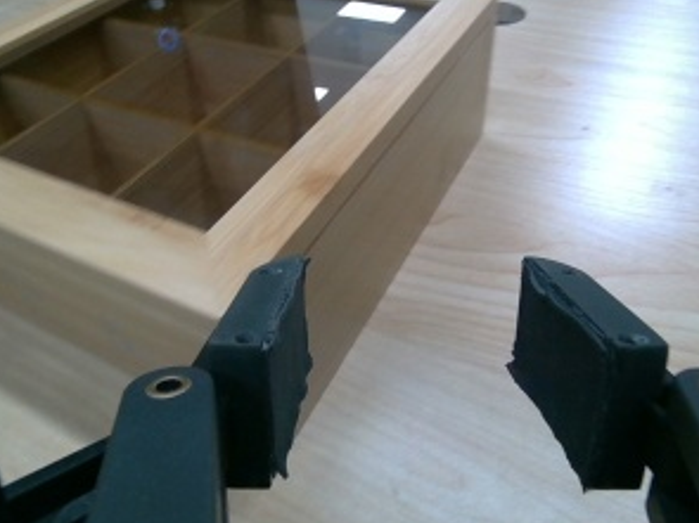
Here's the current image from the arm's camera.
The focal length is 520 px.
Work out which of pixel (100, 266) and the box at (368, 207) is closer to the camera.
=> pixel (100, 266)
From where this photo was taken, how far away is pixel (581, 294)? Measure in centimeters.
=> 8.1
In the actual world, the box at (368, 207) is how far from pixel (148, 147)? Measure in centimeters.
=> 11.2
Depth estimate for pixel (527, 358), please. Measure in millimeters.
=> 90
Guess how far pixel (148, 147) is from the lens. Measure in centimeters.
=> 23.9
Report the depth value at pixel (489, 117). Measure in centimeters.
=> 33.4
